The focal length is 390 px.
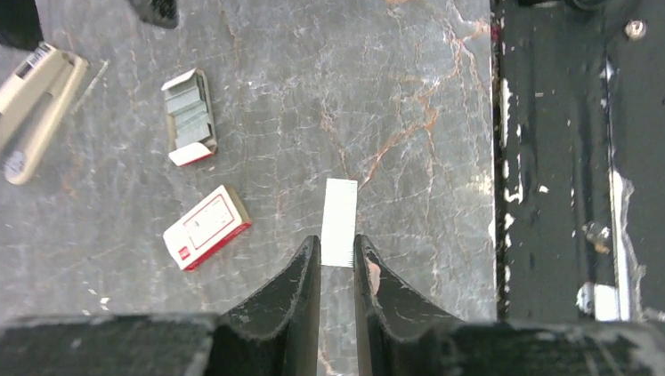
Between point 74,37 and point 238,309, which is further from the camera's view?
point 74,37

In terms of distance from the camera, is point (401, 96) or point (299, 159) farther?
point (299, 159)

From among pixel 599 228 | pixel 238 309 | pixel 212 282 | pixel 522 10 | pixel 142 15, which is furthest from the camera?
pixel 212 282

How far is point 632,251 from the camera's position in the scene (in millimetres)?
212

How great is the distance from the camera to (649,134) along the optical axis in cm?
21.9

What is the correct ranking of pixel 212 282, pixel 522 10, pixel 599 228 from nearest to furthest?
pixel 599 228, pixel 522 10, pixel 212 282

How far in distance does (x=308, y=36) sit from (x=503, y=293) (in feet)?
0.802

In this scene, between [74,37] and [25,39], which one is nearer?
[25,39]

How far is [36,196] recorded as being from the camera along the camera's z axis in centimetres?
40.7

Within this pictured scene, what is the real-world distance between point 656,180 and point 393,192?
15.4cm

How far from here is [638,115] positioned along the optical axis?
222mm

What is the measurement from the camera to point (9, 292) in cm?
39.6

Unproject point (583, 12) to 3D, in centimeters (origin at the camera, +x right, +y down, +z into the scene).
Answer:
(16.1, -11.3, 24.3)

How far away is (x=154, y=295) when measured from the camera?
331 mm

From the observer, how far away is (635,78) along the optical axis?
226 mm

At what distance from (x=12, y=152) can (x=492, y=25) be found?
0.490 metres

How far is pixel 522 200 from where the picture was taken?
240 mm

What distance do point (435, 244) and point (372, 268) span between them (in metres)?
0.161

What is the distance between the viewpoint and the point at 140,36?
393mm

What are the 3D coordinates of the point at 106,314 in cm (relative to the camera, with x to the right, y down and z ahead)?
(-20.3, 11.4, 34.6)

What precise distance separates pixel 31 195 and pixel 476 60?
452 millimetres

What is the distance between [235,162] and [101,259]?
6.42 inches

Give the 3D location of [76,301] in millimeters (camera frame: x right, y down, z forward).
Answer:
(-240, 107, 362)
